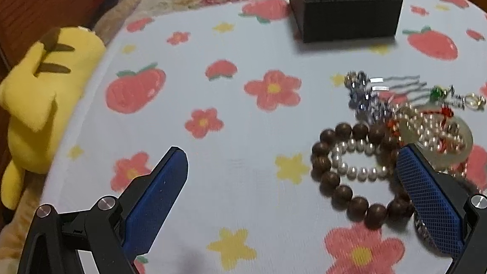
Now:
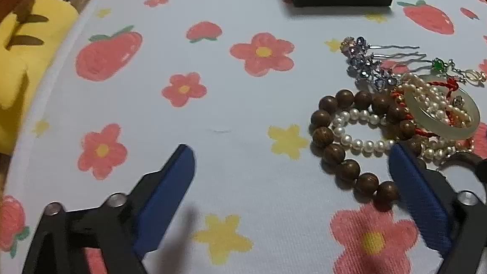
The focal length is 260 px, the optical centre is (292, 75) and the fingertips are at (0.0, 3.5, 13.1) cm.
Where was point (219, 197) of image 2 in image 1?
[232, 214]
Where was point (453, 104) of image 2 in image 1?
[446, 131]
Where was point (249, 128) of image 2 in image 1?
[259, 157]
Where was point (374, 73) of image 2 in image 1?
[372, 105]
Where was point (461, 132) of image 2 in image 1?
[454, 158]
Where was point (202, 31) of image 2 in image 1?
[219, 69]
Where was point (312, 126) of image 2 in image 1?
[313, 155]
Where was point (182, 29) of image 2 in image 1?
[202, 67]
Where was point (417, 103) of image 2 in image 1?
[409, 133]
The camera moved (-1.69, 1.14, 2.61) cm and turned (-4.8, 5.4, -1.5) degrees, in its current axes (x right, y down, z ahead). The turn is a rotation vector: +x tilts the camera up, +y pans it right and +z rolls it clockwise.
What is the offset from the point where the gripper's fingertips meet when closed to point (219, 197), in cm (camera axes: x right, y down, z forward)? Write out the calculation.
Match in image 1: (232, 214)
Lens distortion: too large to triangulate
Depth ≈ 13.3 cm
Right of the camera ≈ -4.2 cm
Down from the camera ≈ 7.0 cm
From the fingertips = (right, down, depth) - fingertips = (-4.2, 7.0, 13.3) - (0.0, 3.5, 13.1) = (-4.2, 3.5, 0.2) cm
Between the fingers? no
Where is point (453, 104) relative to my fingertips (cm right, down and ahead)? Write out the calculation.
Match in image 1: (446, 131)
Lens distortion: large, but it has little effect on this depth
With the camera's turn undone = (446, 131) rotated by (4.8, -5.4, 1.5) degrees = (412, 110)
Parallax in x = 412 - 453 = -41 px
Pixels from centre = 412 - 292 = 120 px
Depth = (focal length × move right - pixels from centre × move ahead) / parallax = (260 × (-1.69) - 120 × 2.61) / (-41) = (-439.4 - 313.2) / (-41) = -752.6 / (-41) = 18.4 cm
Right of the camera ≈ 13.3 cm
Down from the camera ≈ 2.4 cm
From the fingertips = (right, down, depth) - fingertips = (13.3, 2.4, 18.4) - (0.0, 3.5, 13.1) = (13.3, -1.1, 5.3) cm
Between the fingers? no
